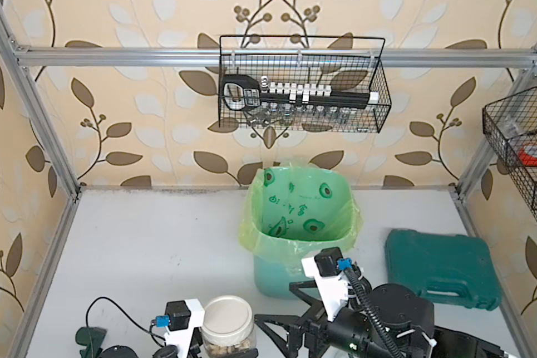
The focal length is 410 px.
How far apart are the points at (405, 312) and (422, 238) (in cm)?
66.0
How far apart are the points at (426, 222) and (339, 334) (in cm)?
72.6
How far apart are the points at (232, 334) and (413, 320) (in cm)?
24.4
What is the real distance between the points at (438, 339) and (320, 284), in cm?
15.6
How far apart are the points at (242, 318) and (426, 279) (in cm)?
55.9
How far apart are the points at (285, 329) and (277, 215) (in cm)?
49.7
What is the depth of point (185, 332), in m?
0.556
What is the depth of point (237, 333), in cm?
57.0
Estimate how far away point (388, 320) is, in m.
0.447
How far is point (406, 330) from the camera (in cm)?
44.5
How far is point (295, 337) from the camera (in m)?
0.527
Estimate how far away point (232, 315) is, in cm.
59.6
